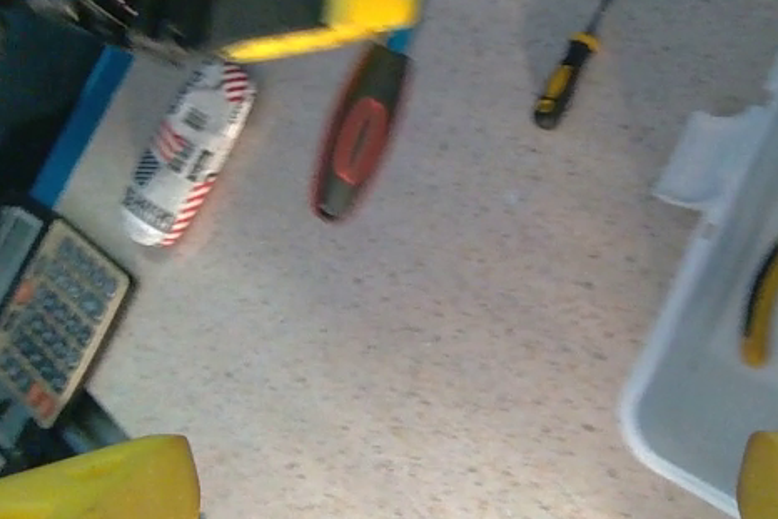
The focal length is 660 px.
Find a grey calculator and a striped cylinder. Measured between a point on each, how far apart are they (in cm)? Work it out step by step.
Grey calculator: at (45, 304), depth ≈ 56.1 cm
Striped cylinder: at (187, 152), depth ≈ 51.0 cm
Difference in the image plane ≈ 19.2 cm
Depth difference = 56.1 - 51.0 = 5.1 cm
Total distance = sqrt(difference in the image plane^2 + depth difference^2) = sqrt(19.2^2 + 5.1^2) = 19.9 cm
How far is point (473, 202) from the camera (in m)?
0.406
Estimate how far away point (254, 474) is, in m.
0.427
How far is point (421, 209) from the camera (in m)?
0.424
